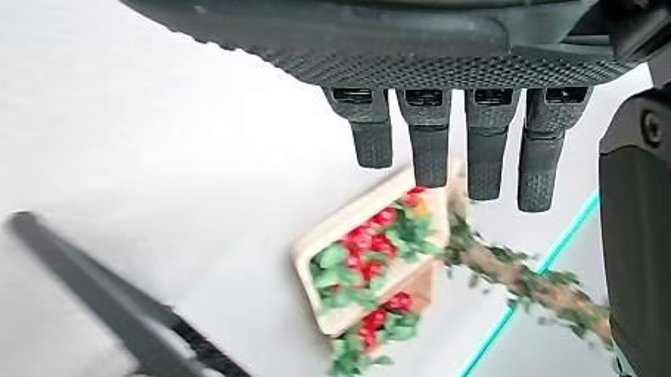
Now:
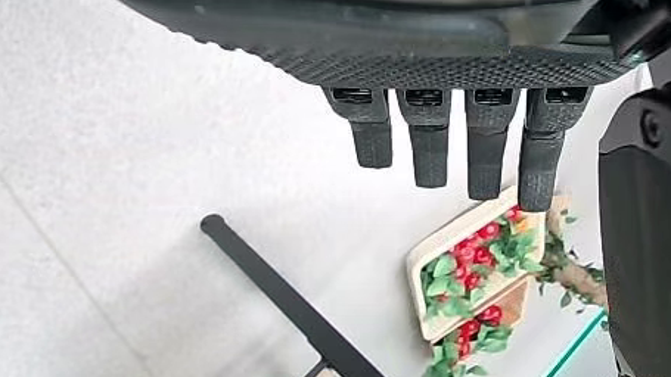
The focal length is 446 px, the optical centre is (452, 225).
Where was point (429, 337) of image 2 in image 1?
[329, 331]
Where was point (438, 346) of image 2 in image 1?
[339, 340]
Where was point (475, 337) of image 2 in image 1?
[382, 327]
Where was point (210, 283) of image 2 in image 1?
[34, 289]
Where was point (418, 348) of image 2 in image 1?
[319, 343]
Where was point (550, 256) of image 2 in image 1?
[456, 239]
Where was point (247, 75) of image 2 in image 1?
[48, 50]
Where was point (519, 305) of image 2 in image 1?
[428, 290]
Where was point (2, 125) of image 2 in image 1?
out of view
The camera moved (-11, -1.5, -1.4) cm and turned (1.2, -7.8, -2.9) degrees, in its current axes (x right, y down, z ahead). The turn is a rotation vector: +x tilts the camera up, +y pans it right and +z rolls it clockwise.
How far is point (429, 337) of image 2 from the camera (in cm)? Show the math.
In image 1: (329, 331)
Lens distortion: small
With the camera's turn undone = (329, 331) rotated by (-1.2, 7.8, 2.9) degrees = (387, 333)
Shift in x = 387 - 429 = -42 px
Pixels from centre = 387 - 452 = -65 px
Depth = (focal length · move right - pixels from centre · move ahead) / shift = (446 · (-11) - (-65) · (-1.4)) / (-42) = (-4906 - 91) / (-42) = -4997 / (-42) = 119.0 cm
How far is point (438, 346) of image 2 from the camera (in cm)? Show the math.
In image 1: (339, 340)
Lens distortion: small
With the camera's turn undone = (339, 340) rotated by (-1.2, 7.8, 2.9) degrees = (396, 343)
Shift in x = 396 - 438 = -42 px
Pixels from centre = 396 - 452 = -56 px
Depth = (focal length · move right - pixels from centre · move ahead) / shift = (446 · (-11) - (-56) · (-1.4)) / (-42) = (-4906 - 78.4) / (-42) = -4984.4 / (-42) = 118.7 cm
